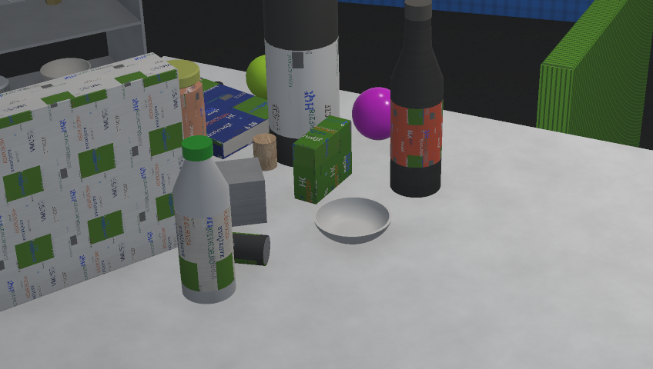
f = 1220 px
distance from camera to the cube at (x=245, y=191) (centimetres)?
Depth: 136 cm.

Work out how far the bowl at (x=352, y=219) is from the camera's viewpoint. Give it in centimetres.
Around 137 cm.

How much distance separates the camera from the spot at (x=16, y=177) (centimetres)?
Close to 119 cm.

Give the depth of the box at (x=322, y=159) relative to the camera. Give it in centimetres.
140 cm.

